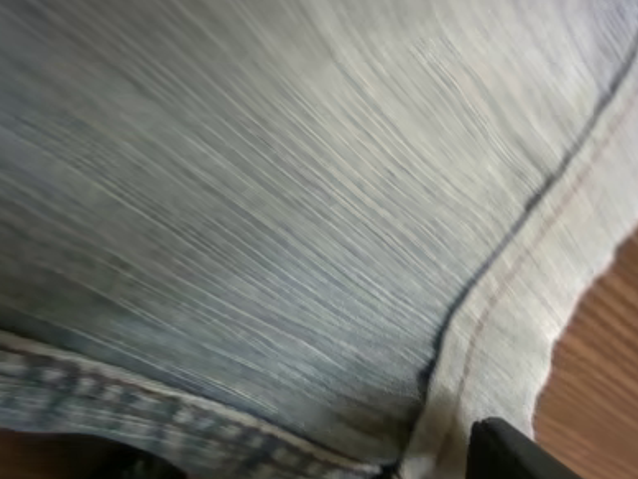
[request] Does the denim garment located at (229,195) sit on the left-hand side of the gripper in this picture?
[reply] Yes
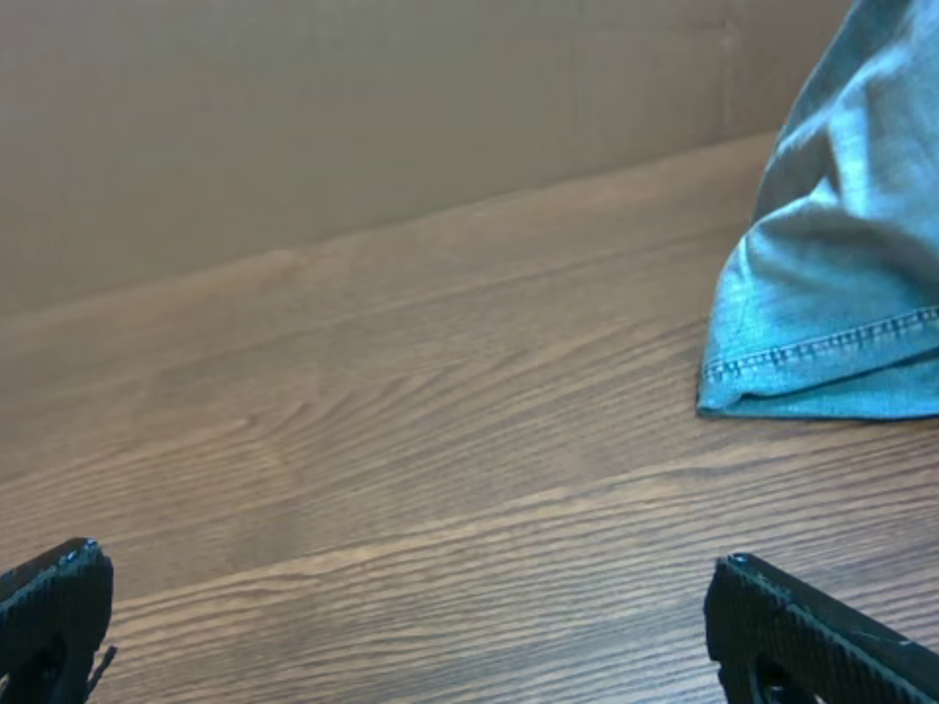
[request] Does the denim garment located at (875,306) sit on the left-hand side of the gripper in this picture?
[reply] No
